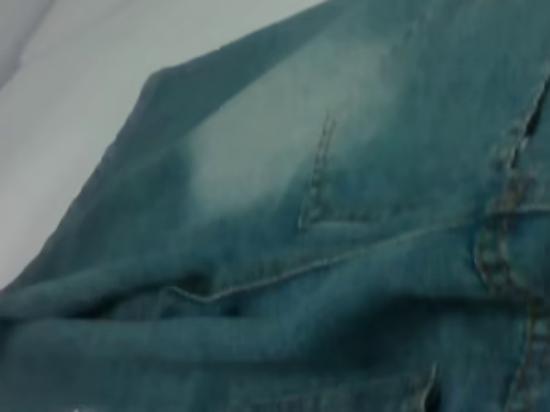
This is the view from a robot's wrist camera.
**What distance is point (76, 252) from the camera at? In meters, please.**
0.626 meters.

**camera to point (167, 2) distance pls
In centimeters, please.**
81.1 centimeters.

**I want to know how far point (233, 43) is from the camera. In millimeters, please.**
630 millimeters.

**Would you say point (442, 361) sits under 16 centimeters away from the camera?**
No.

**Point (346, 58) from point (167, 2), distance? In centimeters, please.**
33.6 centimeters.

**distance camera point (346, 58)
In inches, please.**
19.8 inches.

